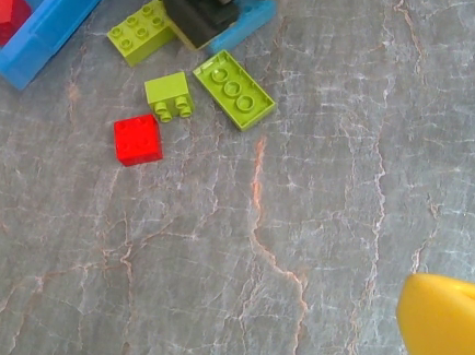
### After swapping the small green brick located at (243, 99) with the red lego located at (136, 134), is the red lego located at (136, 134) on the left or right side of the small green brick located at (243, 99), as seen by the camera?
Right.

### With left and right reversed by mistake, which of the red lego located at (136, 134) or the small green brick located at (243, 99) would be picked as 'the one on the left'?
The small green brick.

